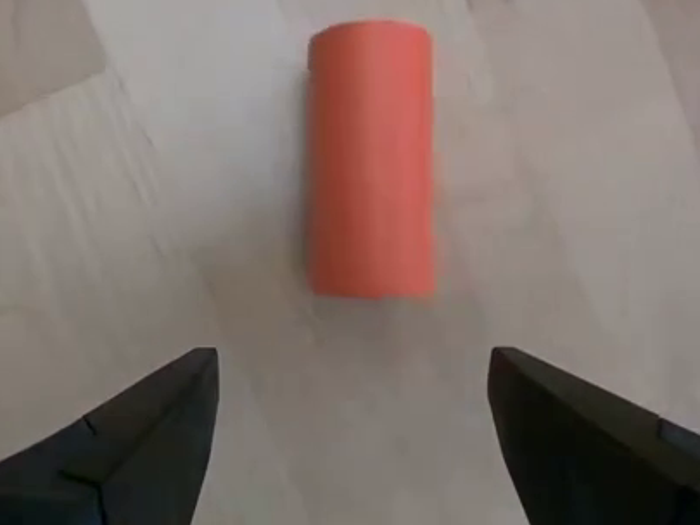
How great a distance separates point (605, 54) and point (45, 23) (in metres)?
0.148

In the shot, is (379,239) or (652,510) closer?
(652,510)

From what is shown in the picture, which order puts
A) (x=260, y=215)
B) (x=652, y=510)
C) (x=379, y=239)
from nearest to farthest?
(x=652, y=510), (x=379, y=239), (x=260, y=215)

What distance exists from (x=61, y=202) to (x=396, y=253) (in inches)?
3.39

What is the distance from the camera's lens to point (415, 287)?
129 millimetres

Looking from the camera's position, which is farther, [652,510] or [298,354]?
[298,354]

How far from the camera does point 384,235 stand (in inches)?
4.86

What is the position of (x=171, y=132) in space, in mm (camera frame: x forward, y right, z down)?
(142, -46, -34)

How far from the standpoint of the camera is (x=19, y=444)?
0.139 meters

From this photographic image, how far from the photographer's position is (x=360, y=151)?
0.403ft

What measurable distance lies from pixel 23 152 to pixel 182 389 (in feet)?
0.302

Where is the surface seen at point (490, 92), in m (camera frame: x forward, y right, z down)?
(0.154, 0.037, -0.045)

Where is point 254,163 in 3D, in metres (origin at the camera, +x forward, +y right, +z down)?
(0.146, -0.025, -0.026)

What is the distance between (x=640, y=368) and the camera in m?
0.163

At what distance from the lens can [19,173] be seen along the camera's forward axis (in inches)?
5.38

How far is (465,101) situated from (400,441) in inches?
3.67

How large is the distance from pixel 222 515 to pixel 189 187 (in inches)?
3.46

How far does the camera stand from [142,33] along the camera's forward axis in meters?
0.140

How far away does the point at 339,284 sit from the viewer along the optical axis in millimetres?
126

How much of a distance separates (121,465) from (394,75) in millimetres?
94

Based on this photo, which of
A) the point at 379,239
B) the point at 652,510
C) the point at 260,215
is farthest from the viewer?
the point at 260,215

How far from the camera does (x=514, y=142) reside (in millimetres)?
156

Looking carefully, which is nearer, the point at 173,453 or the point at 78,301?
the point at 173,453
